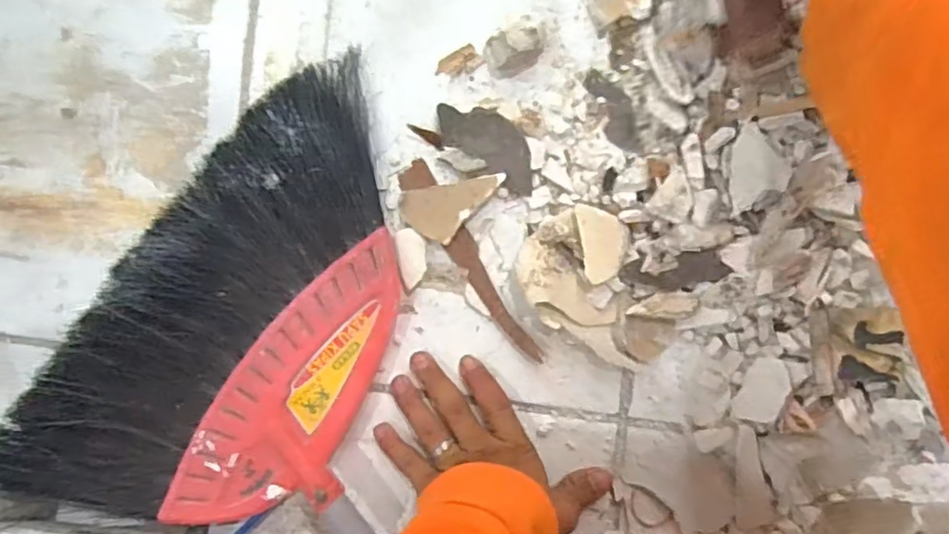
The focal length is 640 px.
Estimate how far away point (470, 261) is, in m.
0.45
